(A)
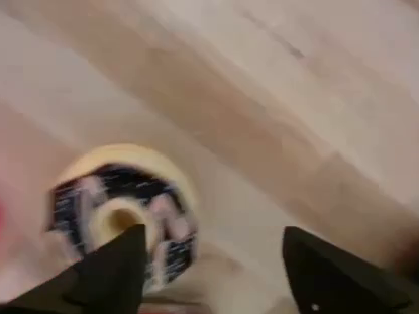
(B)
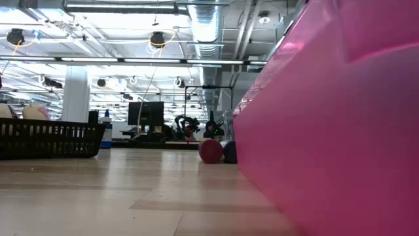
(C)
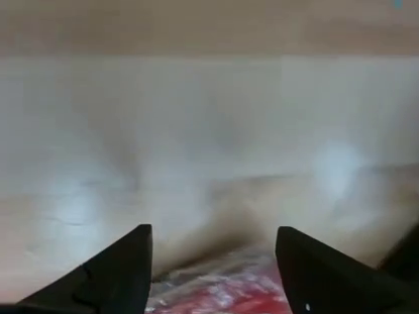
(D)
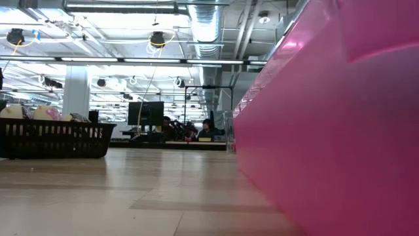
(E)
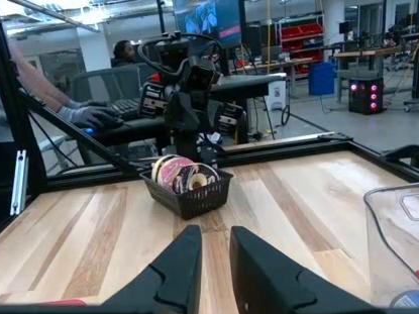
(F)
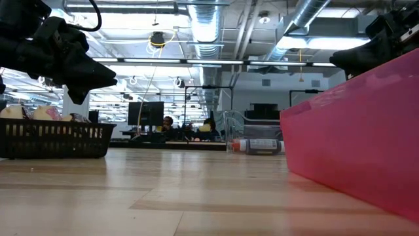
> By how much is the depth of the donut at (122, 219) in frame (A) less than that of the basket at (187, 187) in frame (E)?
15.3 in
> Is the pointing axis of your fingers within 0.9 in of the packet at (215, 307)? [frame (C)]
No
